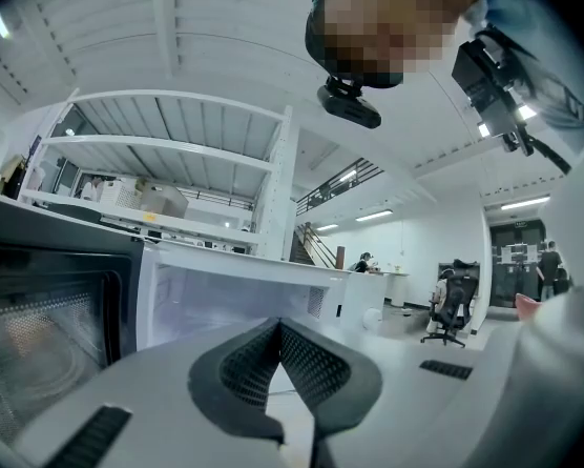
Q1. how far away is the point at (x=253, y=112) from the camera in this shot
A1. 0.88 m

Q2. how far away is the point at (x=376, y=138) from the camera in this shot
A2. 2.08 m

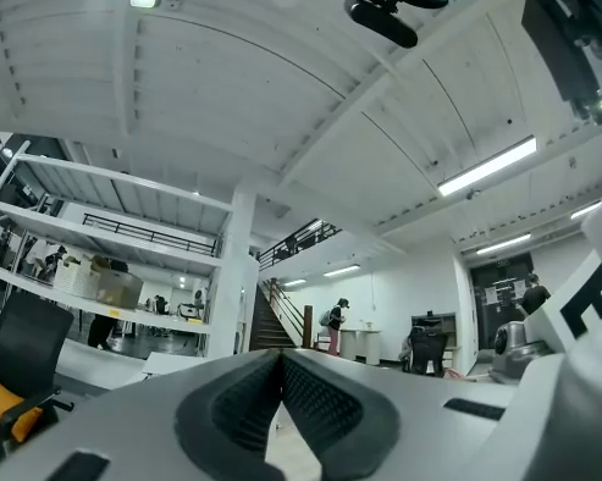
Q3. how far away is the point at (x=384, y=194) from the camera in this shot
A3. 2.61 m

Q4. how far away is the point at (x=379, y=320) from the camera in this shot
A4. 3.89 m

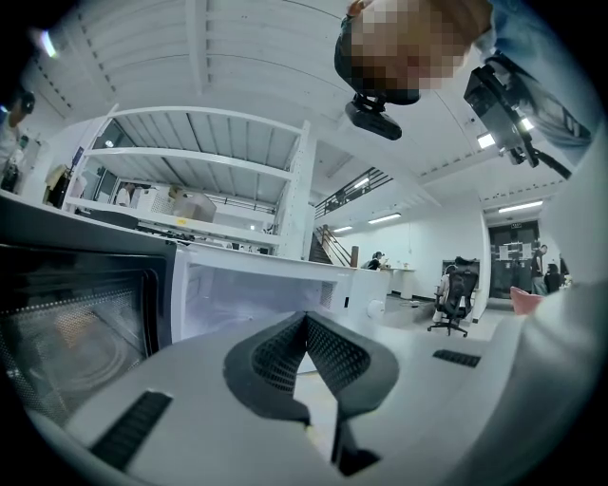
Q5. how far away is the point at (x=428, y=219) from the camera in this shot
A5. 3.07 m

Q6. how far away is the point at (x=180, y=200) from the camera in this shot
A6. 0.83 m

